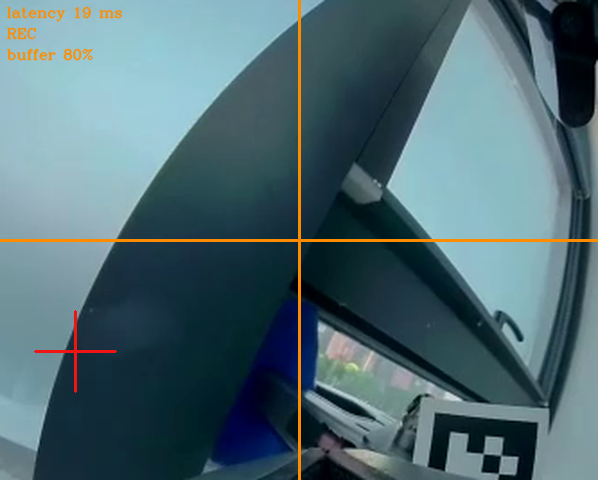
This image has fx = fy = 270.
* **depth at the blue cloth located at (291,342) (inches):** 8
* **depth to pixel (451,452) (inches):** 3
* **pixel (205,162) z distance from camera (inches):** 5
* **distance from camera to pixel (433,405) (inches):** 4
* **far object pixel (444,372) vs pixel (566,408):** pixel (566,408)
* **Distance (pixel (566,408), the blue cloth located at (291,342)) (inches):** 34
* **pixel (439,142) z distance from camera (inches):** 15
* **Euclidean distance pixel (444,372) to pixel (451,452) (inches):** 8
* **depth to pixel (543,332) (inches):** 23
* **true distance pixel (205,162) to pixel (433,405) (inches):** 6
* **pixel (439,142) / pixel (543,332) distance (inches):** 26
